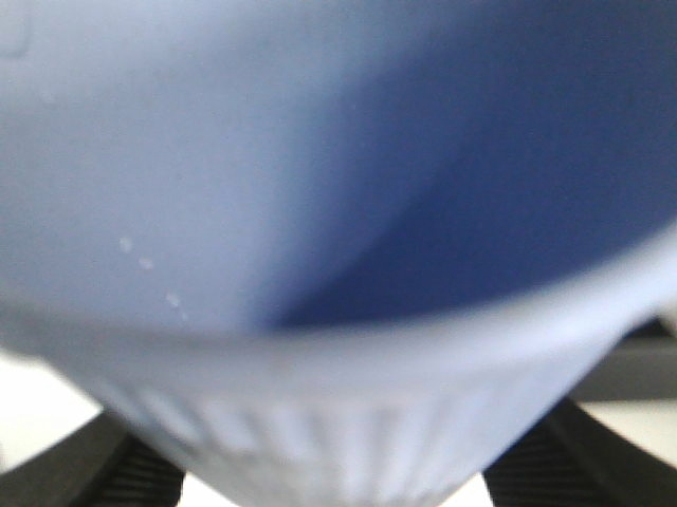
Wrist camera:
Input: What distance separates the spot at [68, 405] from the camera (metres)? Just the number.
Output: 0.378
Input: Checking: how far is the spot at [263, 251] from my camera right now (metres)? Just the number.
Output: 0.095
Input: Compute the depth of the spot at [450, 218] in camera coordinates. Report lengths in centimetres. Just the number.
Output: 10.6
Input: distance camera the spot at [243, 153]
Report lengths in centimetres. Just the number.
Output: 8.3
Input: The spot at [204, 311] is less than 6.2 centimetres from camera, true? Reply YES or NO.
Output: NO.
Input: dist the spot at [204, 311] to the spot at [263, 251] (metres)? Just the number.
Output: 0.015
